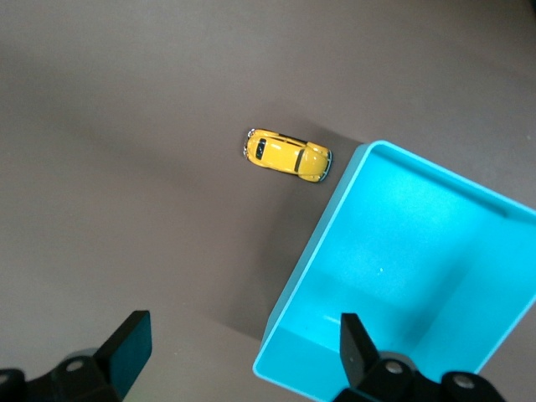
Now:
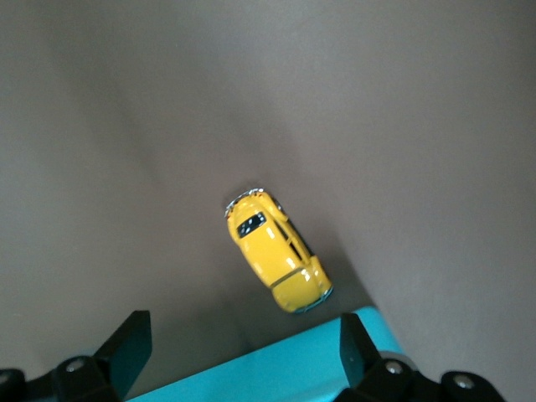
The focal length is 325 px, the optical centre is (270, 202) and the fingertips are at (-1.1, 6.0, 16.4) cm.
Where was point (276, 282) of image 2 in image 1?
[296, 167]
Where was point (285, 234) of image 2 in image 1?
[281, 139]
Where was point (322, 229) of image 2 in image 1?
[300, 124]
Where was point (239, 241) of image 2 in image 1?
[263, 162]
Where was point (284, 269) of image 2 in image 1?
[295, 157]
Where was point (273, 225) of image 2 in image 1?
[272, 140]
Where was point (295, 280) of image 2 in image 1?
[306, 160]
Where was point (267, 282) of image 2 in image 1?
[293, 171]
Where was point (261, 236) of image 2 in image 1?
[272, 151]
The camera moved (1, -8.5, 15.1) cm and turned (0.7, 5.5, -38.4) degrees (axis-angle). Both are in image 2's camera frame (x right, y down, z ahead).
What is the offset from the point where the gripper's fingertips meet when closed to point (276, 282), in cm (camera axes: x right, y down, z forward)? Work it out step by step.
Same point in image 1: (296, 167)
Lens distortion: small
Without the rotation = (296, 167) rotated by (-0.7, -5.5, 38.4) degrees = (282, 184)
Parallax in y = 184 − 282 = -98 px
Pixels from centre = 184 − 202 = -18 px
Depth = (focal length × move down − pixels from centre × move ahead) ÷ parallax = (325 × (-8.5) − (-18) × 15.1) ÷ (-98) = (-2762.5 − (-271.8)) ÷ (-98) = -2490.7 ÷ (-98) = 25.4 cm
Right of the camera = (x − centre x) × depth ÷ focal length = (276 − 270) × 25.4 ÷ 325 = 0.5 cm
Down from the camera = (y − centre y) × depth ÷ focal length = (282 − 202) × 25.4 ÷ 325 = 6.3 cm
From the fingertips = (right, down, depth) − fingertips = (0.5, 6.3, 25.4) − (-1.1, 6.0, 16.4) = (1.6, 0.3, 9.0) cm
Would closing now pinch that exact spot? no
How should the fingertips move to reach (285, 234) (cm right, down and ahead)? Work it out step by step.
Same point in image 1: (281, 139)
Lens distortion: small
Without the rotation = (281, 139) rotated by (-0.7, -5.5, 38.4) degrees = (287, 153)
Parallax in y = 153 − 234 = -81 px
Pixels from centre = 153 − 202 = -49 px
Depth = (focal length × move down − pixels from centre × move ahead) ÷ parallax = (325 × (-8.5) − (-49) × 15.1) ÷ (-81) = (-2762.5 − (-739.9)) ÷ (-81) = -2022.6 ÷ (-81) = 25.0 cm
Right of the camera = (x − centre x) × depth ÷ focal length = (285 − 270) × 25.0 ÷ 325 = 1.2 cm
Down from the camera = (y − centre y) × depth ÷ focal length = (234 − 202) × 25.0 ÷ 325 = 2.5 cm
From the fingertips = (right, down, depth) − fingertips = (1.2, 2.5, 25.0) − (-1.1, 6.0, 16.4) = (2.3, -3.5, 8.6) cm
Would closing now pinch that exact spot? no
